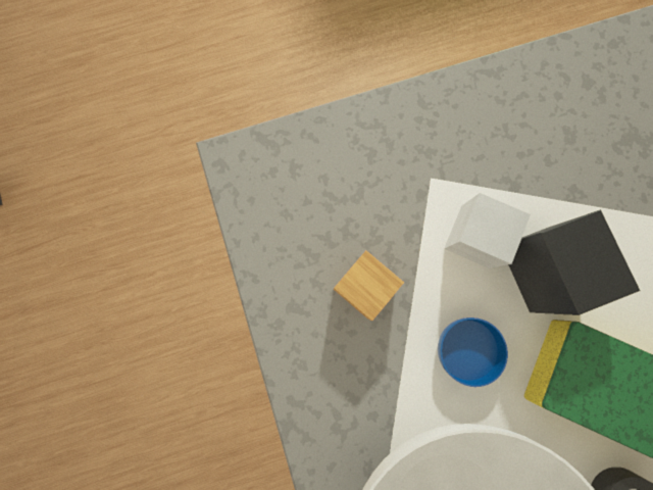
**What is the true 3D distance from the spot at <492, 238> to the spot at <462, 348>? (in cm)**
9.6 cm

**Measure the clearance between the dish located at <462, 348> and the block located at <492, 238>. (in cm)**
4.5 cm

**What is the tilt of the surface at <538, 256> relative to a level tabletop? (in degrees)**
90°

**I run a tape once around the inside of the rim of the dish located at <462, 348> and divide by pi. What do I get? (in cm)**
5.1 cm

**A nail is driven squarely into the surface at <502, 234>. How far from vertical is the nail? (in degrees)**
0°

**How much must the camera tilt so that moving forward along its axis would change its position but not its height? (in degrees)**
82°

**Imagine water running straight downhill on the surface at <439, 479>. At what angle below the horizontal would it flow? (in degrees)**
0°

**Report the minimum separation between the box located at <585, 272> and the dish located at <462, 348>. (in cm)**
3.6 cm

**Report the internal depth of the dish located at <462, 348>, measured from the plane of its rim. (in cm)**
1.4 cm

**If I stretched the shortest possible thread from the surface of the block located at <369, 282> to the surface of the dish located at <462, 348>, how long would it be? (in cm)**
5.2 cm

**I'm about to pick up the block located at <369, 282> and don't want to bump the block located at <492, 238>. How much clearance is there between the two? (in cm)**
5.3 cm

